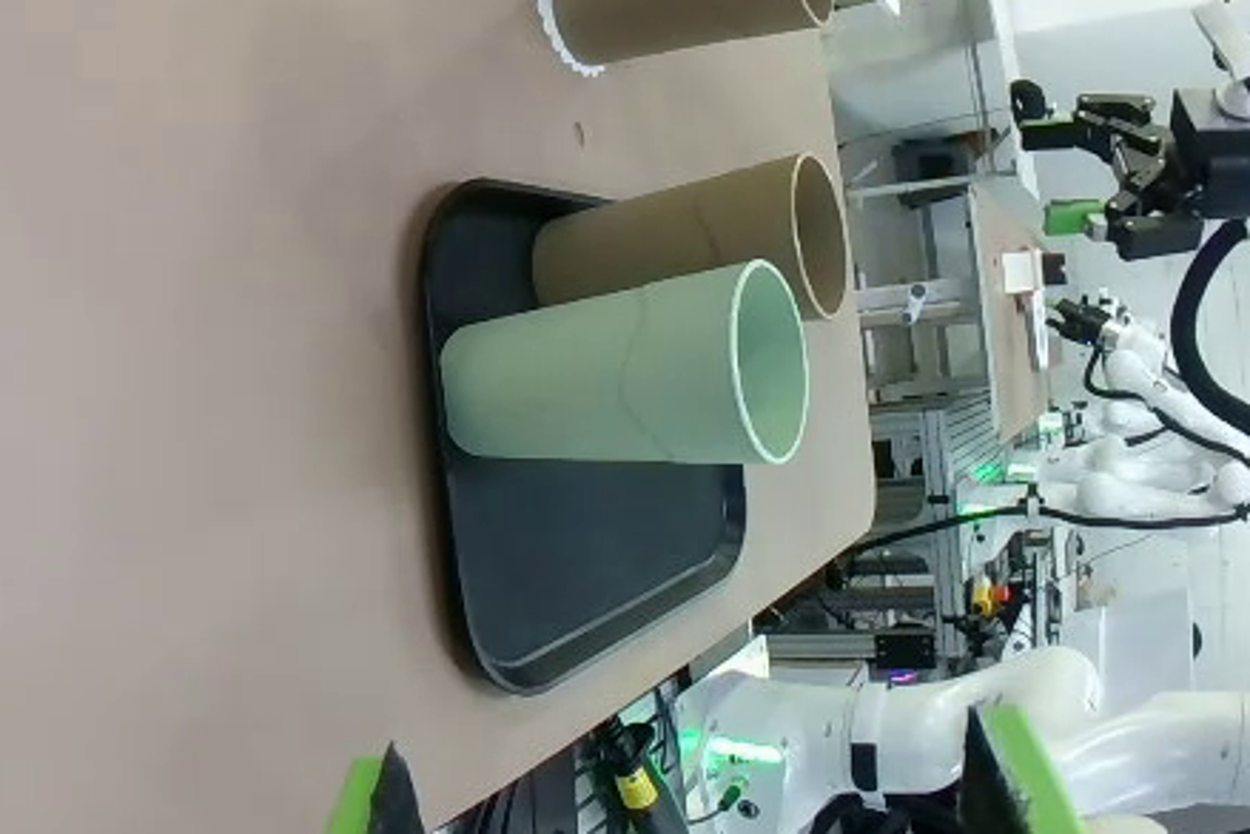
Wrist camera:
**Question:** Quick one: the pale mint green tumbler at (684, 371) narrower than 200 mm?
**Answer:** Yes.

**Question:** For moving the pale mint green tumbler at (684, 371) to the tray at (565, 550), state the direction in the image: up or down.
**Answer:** Down.

